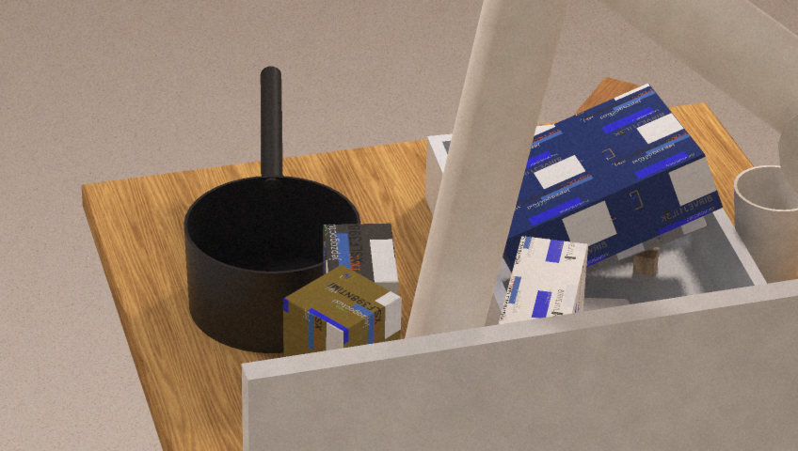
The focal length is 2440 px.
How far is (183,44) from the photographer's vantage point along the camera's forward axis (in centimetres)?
450.5

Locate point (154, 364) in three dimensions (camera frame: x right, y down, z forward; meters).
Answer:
(-0.231, 0.131, 2.312)

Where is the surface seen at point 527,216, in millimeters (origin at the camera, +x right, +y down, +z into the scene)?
(120, -8, 2286)

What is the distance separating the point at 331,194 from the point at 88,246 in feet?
5.280

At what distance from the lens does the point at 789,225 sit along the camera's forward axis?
2.375 meters

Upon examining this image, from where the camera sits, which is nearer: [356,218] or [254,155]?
[356,218]

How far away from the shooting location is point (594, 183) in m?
2.293

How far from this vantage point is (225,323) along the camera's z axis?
7.627 ft

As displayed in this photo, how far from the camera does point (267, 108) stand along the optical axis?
8.166 ft

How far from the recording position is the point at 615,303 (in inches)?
90.76

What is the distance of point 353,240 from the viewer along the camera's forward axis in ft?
7.145

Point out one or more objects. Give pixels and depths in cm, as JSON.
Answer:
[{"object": "box", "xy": [612, 178], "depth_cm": 228.9}, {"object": "cup", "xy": [768, 221], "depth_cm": 237.3}]

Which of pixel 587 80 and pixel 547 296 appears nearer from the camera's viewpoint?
pixel 547 296

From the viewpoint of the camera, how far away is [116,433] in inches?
139.70

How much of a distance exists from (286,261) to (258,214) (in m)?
0.057

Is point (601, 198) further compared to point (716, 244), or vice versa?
point (716, 244)

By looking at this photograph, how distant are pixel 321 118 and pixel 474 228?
252.0 centimetres

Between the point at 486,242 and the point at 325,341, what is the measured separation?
284 mm
